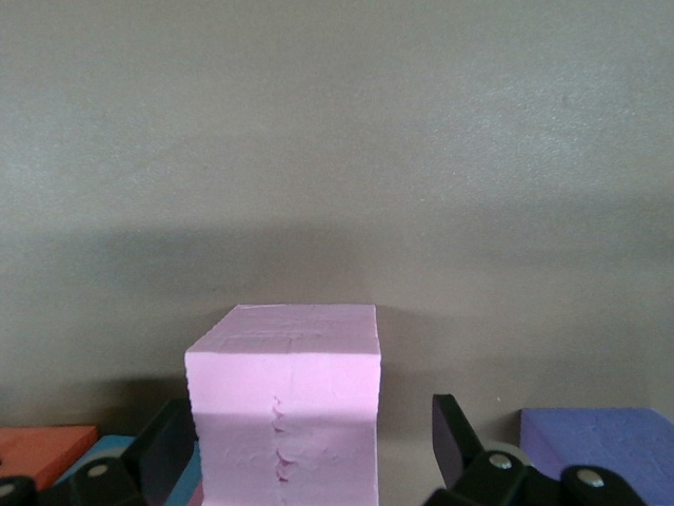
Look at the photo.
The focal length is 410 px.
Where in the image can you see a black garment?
No black garment visible

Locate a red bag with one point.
No red bag visible

